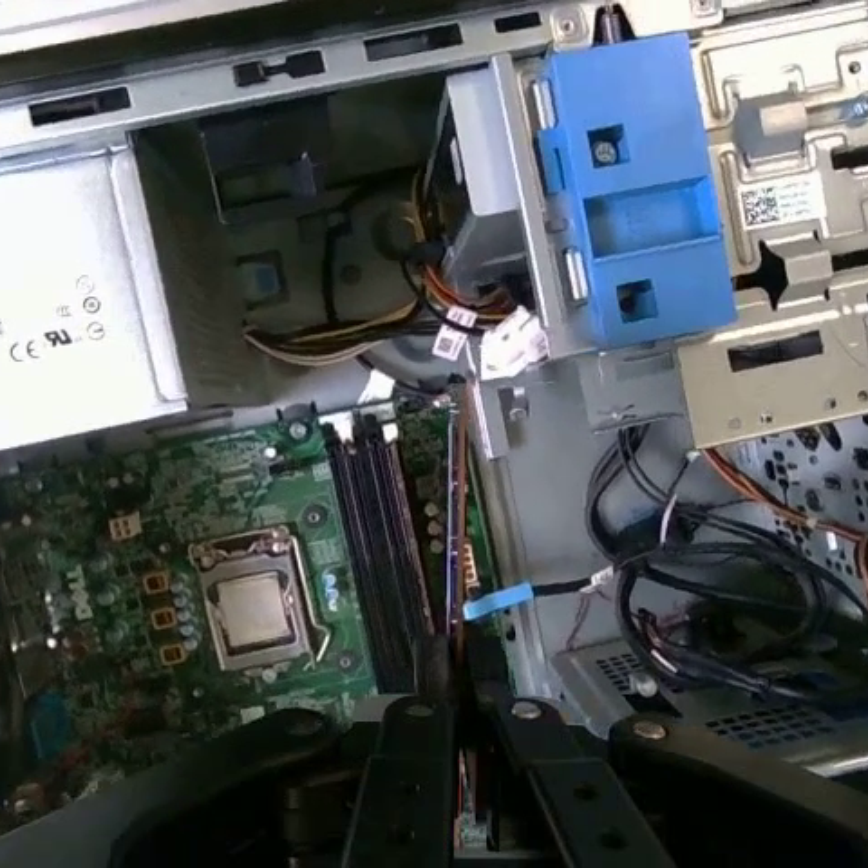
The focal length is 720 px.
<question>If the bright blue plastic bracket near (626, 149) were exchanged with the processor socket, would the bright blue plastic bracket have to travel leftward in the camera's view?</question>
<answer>Yes</answer>
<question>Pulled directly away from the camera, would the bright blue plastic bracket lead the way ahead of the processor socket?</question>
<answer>No</answer>
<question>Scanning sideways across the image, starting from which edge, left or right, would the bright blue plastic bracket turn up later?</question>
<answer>Left</answer>
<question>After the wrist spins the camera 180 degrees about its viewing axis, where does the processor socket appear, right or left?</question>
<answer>Right</answer>
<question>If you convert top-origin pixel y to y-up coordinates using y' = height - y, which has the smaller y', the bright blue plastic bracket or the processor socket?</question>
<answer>The processor socket</answer>
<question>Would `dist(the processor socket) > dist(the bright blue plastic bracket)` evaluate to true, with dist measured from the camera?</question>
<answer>Yes</answer>
